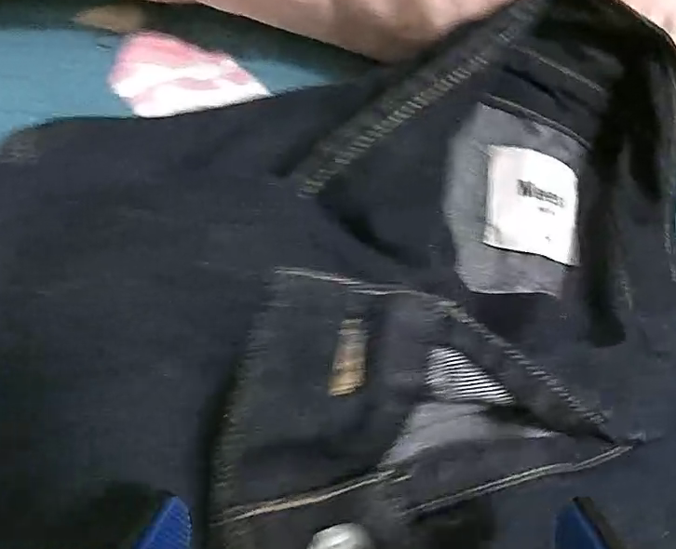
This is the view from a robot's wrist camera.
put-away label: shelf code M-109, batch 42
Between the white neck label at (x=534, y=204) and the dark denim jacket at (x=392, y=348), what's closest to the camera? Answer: The dark denim jacket.
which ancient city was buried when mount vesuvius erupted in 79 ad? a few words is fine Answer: pompeii
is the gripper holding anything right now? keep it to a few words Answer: nothing that i can see
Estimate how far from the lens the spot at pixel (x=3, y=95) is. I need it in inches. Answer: 9.1 inches.
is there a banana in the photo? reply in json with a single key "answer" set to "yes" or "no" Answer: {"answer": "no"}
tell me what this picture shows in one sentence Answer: a dark denim garment with light stitching and a white label is spread out, with some pink fabric behind it and blue gripper tips at the bottom edge.
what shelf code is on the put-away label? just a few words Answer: M-109
